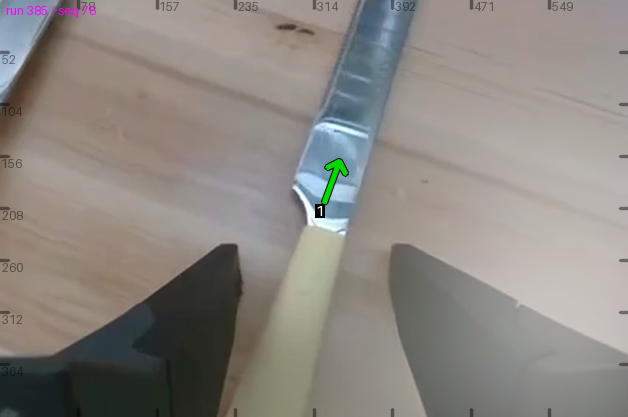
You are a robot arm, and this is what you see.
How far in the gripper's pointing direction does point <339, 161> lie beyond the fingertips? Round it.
1 centimetre.
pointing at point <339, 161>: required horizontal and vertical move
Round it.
Right 1 centimetre, then up 2 centimetres.
